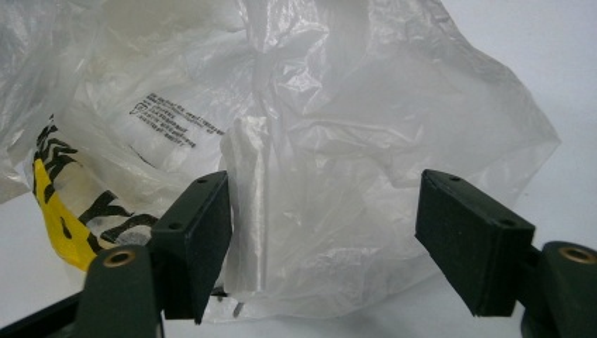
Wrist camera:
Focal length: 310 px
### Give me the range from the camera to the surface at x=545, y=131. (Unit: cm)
~16.8 cm

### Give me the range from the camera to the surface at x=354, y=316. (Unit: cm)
~13.5 cm

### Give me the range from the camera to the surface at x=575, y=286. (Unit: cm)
~5.4 cm

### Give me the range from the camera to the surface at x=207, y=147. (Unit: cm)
~21.6 cm

